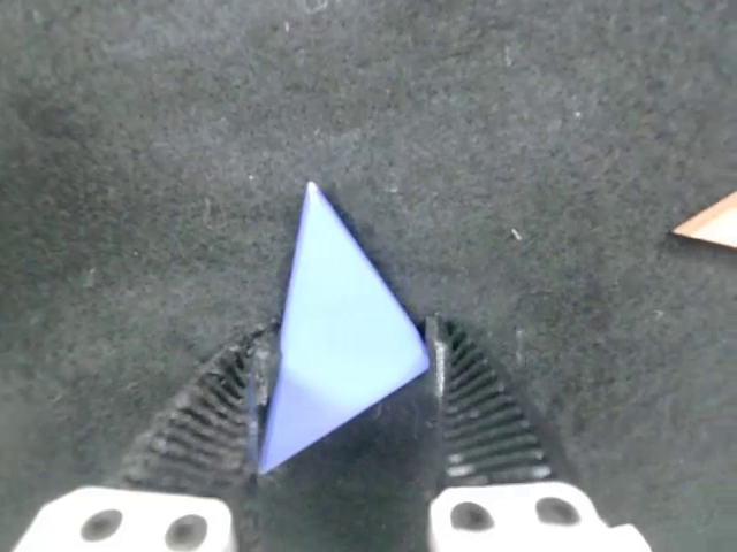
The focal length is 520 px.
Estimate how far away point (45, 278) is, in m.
0.111
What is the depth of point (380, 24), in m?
0.107
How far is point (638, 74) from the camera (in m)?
0.115
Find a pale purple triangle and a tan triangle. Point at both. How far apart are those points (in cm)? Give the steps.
Pale purple triangle: at (334, 298), depth ≈ 10.9 cm
Tan triangle: at (712, 222), depth ≈ 12.3 cm
Difference in the image plane ≈ 8.9 cm
Depth difference = 12.3 - 10.9 = 1.4 cm
Straight-line distance = √(difference in the image plane² + depth difference²) = √(8.9² + 1.4²) = 9.0 cm
